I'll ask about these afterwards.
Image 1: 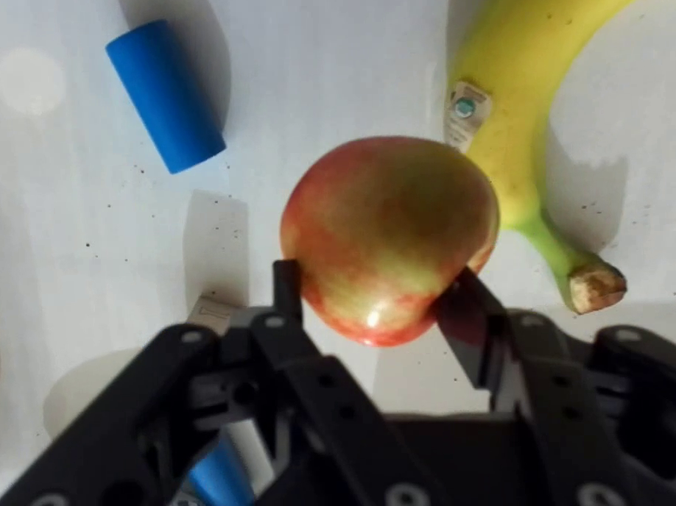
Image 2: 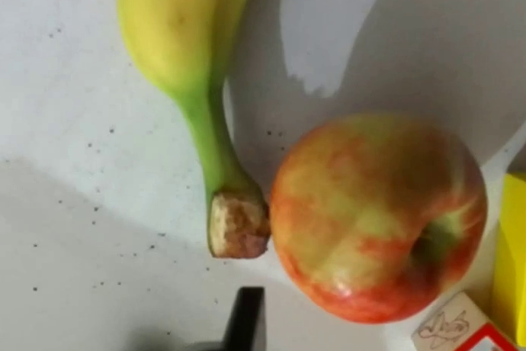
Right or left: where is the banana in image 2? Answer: left
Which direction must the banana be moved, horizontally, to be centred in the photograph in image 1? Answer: left
